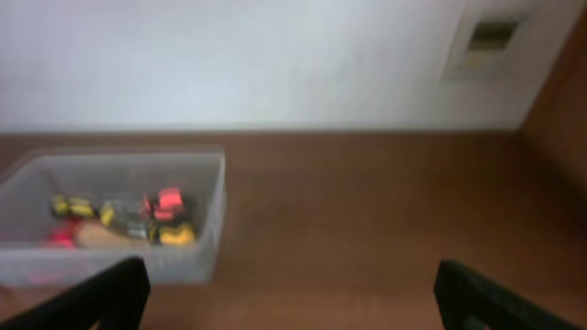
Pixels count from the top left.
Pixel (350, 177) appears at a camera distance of 23.2in.
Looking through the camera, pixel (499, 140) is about 27.1in away.
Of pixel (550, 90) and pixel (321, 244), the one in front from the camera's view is pixel (321, 244).
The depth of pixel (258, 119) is 28.3in.
